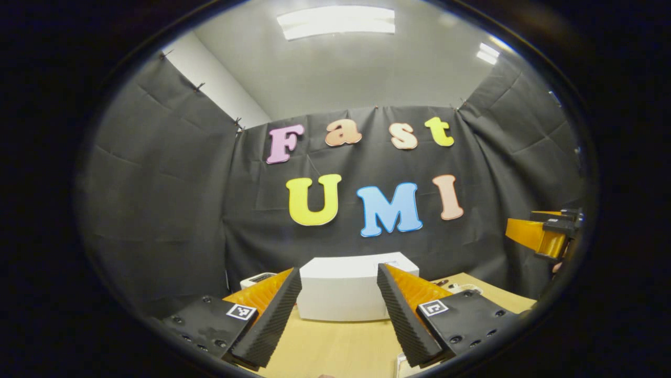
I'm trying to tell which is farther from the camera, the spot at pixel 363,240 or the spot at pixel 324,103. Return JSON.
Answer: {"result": "spot at pixel 324,103"}
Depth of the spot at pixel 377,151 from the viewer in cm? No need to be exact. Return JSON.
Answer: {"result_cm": 107}
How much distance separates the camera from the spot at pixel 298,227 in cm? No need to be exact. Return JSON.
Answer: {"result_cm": 96}
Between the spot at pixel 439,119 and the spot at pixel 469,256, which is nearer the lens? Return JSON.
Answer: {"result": "spot at pixel 469,256"}
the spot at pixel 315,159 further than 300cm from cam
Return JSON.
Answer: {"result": false}
